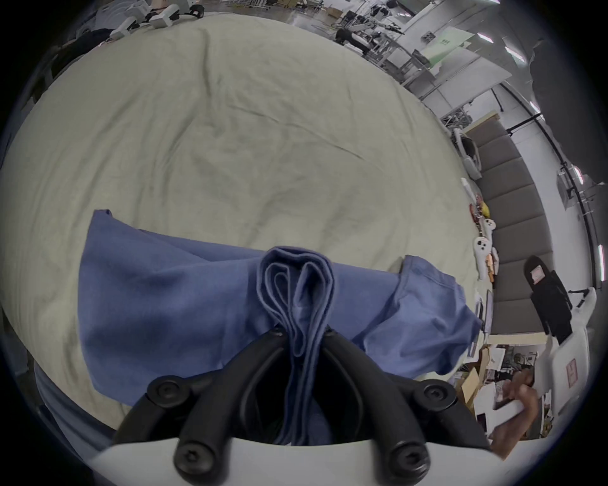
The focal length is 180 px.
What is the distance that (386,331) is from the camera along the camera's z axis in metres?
0.149

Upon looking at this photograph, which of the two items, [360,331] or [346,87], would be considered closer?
[360,331]

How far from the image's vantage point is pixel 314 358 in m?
0.077

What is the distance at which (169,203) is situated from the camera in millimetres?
109

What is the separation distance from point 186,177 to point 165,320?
0.108m

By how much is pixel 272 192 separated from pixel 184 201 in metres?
0.073

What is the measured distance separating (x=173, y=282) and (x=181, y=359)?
0.056m

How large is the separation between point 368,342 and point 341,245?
0.095m

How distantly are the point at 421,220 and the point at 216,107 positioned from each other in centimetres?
31.6

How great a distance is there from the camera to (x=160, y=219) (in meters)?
0.104

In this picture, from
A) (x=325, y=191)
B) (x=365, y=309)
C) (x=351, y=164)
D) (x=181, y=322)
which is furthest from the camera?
(x=351, y=164)

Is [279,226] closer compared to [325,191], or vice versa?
[279,226]

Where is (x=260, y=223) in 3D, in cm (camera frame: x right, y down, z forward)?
(-3.4, -1.6, 13.6)

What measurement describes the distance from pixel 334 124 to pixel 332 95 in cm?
9.0

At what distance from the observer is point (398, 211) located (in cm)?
21.8

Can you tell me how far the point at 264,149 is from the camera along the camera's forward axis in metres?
0.152

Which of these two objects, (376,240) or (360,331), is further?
(376,240)

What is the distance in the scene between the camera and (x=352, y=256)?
166 mm

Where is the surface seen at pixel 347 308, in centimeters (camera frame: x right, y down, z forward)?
(3.7, 5.5, 14.4)

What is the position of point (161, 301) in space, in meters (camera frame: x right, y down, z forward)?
(-0.093, 0.038, 0.090)

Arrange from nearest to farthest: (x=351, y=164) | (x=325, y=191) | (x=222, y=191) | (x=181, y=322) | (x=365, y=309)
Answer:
1. (x=181, y=322)
2. (x=222, y=191)
3. (x=365, y=309)
4. (x=325, y=191)
5. (x=351, y=164)

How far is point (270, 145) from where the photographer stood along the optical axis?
0.513ft

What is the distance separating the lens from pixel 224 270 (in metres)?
0.109
